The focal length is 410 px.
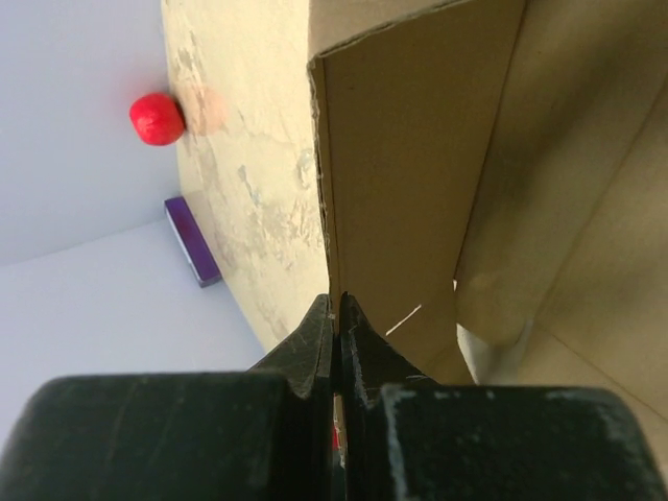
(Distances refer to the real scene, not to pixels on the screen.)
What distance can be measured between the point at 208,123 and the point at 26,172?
12.77 inches

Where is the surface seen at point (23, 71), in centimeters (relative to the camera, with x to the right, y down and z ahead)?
(-40.6, -23.6, 51.7)

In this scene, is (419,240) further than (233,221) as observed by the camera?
No

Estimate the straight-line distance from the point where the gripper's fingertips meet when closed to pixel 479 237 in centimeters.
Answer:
11.8

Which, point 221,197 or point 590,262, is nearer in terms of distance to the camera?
point 590,262

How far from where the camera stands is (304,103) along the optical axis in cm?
34.0

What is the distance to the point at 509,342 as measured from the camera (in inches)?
9.70

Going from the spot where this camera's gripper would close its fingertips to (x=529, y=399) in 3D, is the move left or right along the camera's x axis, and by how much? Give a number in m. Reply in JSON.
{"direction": "right", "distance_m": 0.016}

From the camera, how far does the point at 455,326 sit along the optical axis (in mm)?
275

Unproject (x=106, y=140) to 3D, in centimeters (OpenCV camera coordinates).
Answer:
(-38.1, -18.9, 65.9)

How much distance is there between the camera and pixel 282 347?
96 millimetres

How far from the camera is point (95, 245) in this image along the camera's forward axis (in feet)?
2.70

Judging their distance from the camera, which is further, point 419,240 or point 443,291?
point 443,291

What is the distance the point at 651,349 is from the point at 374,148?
15.5 centimetres

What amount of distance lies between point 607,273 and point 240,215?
1.589ft

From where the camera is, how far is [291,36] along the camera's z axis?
319mm

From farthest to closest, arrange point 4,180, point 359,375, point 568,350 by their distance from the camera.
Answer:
point 4,180 > point 568,350 > point 359,375

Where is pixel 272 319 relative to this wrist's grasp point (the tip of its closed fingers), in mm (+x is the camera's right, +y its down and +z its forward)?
(-106, 80, 489)

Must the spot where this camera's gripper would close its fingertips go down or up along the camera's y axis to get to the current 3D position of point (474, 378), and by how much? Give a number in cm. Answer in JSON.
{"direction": "down", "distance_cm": 6.7}

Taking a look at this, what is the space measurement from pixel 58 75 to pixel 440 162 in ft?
1.95

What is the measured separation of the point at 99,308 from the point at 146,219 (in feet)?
0.68

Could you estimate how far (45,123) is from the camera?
583 millimetres

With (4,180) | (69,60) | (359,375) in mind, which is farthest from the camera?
(4,180)

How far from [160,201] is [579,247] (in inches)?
32.38

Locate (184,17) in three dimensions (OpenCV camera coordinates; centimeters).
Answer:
(-18.9, -28.6, 48.4)

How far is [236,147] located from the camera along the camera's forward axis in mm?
499

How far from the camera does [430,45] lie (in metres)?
0.13
